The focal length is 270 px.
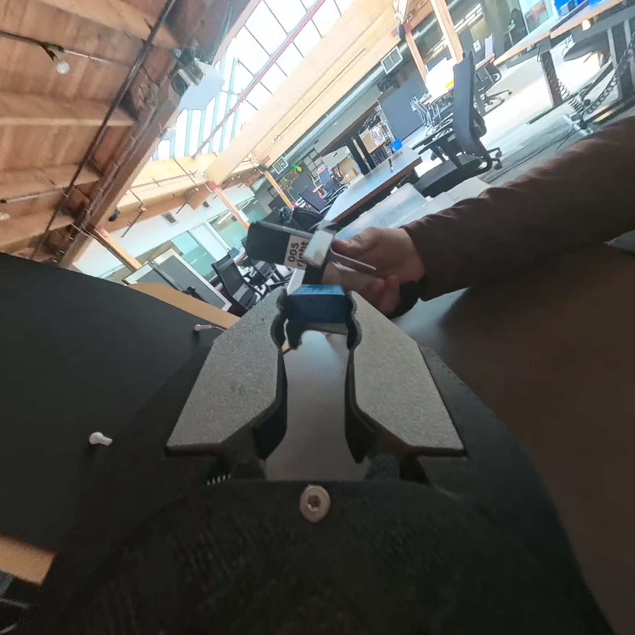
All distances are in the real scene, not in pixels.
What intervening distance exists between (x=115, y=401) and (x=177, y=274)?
0.79 metres

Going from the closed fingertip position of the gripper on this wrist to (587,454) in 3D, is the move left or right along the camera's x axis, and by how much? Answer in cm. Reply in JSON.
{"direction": "right", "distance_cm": 15.9}

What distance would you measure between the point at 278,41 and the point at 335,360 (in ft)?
22.35

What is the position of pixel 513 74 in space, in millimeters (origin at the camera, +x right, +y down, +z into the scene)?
(2866, -3554, 3903)

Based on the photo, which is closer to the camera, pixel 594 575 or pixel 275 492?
pixel 275 492

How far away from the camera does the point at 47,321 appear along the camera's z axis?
1.090ft

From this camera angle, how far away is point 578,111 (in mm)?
2165

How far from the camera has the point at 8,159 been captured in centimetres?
334.0

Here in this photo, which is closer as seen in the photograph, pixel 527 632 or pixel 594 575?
pixel 527 632

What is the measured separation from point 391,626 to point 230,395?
2.21 inches

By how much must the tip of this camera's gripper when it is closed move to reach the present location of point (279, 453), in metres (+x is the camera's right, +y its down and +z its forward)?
(-0.046, 0.180, 0.172)

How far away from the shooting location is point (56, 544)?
19.8cm

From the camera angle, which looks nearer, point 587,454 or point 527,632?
point 527,632

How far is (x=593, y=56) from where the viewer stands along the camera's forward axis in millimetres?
2675

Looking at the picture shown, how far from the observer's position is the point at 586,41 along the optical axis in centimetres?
207.3

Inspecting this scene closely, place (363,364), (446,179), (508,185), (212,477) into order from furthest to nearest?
(446,179), (508,185), (363,364), (212,477)

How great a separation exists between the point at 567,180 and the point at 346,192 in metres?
2.48

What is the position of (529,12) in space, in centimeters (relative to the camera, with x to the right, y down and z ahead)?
(303.4, -436.8, 381.0)

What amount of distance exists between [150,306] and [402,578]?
0.46 m

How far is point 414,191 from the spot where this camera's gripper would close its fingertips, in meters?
0.49

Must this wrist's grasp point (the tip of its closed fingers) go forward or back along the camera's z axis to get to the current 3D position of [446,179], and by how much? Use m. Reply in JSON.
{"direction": "forward", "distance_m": 1.704}

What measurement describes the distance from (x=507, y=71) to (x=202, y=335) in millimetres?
5964

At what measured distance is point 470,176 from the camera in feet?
6.02

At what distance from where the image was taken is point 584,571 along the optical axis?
127 millimetres

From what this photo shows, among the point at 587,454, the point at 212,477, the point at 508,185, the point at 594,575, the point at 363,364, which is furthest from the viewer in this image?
the point at 508,185

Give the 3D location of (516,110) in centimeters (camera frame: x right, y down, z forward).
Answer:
(268.0, -278.6, 358.3)

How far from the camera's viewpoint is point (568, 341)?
21.2cm
